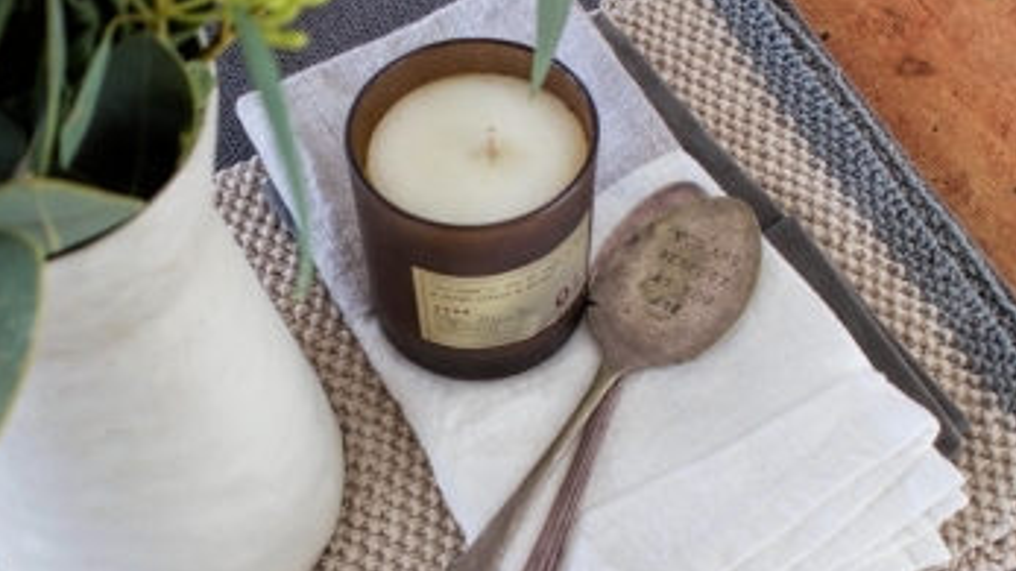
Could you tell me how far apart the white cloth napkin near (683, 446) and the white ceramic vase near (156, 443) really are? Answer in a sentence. The white ceramic vase near (156, 443) lies at a distance from the white cloth napkin near (683, 446) of about 20 cm.
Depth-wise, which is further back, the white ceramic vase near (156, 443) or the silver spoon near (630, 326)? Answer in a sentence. Of the white ceramic vase near (156, 443) and the silver spoon near (630, 326), the more remote from the camera is the silver spoon.
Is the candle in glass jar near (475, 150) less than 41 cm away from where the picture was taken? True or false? False.
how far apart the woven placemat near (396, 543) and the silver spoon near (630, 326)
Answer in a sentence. The direct distance between the woven placemat near (396, 543) and the silver spoon near (630, 326) works out to 11 cm.
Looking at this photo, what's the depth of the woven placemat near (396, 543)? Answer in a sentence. The z-distance from the camera to the woven placemat near (396, 543) is 78 cm.
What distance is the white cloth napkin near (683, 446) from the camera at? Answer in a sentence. The estimated depth of the white cloth napkin near (683, 446) from the camera is 76 cm.
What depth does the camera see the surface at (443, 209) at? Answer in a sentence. The surface at (443, 209) sits 72 cm from the camera.
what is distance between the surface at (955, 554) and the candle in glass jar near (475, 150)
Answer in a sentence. The actual distance between the surface at (955, 554) and the candle in glass jar near (475, 150) is close to 22 cm.
